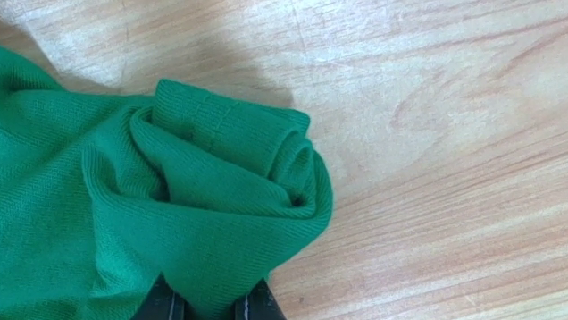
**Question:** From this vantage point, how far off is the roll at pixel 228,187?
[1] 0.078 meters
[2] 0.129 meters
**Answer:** [2]

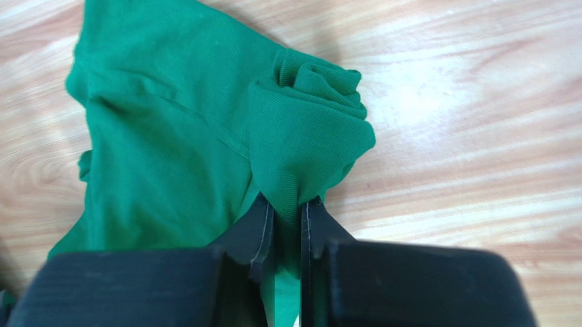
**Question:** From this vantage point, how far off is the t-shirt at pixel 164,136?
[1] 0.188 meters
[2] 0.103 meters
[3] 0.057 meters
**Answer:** [1]

